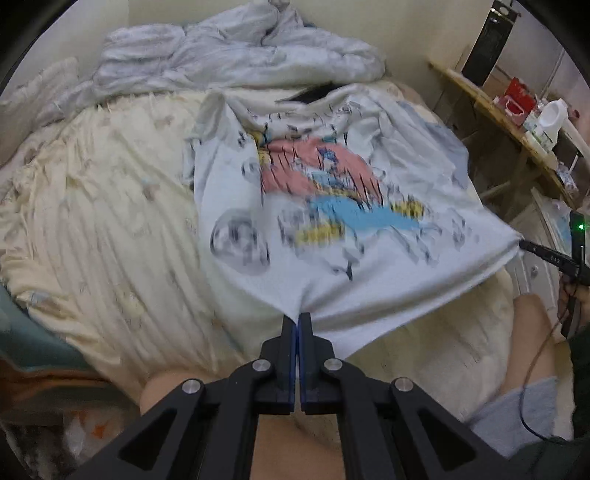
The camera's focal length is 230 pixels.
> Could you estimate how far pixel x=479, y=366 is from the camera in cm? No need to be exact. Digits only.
23
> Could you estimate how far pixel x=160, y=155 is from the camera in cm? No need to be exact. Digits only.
36
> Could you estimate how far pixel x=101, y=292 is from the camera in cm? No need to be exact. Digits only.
22
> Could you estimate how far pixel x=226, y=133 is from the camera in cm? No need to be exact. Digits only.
35
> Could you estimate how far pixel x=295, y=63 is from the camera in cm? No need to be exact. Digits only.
49
